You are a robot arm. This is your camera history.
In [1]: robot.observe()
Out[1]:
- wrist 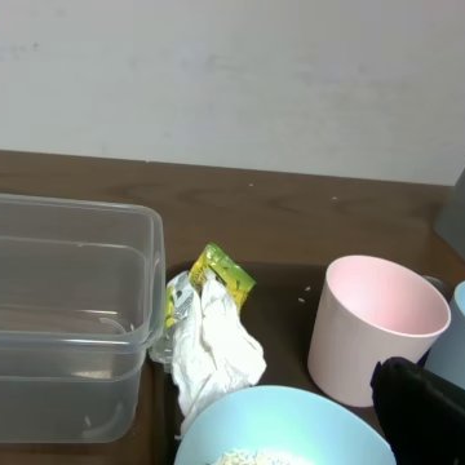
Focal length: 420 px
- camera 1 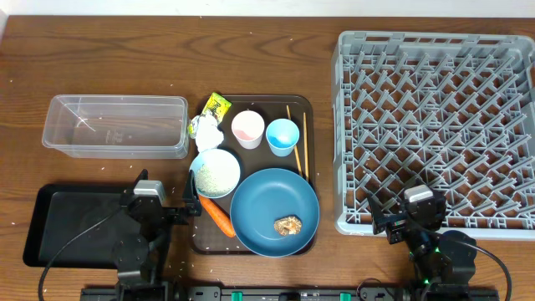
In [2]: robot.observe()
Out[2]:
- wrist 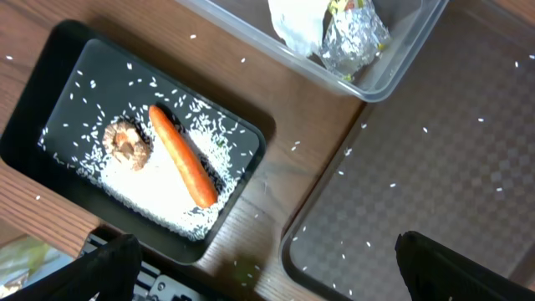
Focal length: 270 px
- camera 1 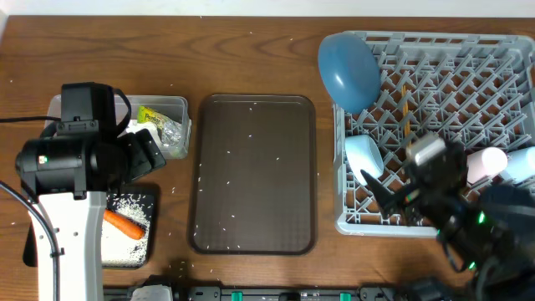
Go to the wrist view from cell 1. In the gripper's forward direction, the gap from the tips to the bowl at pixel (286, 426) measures 9 cm.
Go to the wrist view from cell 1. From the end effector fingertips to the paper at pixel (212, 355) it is 19 cm.
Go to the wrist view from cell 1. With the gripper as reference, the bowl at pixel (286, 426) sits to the right.
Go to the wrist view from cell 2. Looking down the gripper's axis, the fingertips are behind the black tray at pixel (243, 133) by 24 cm.
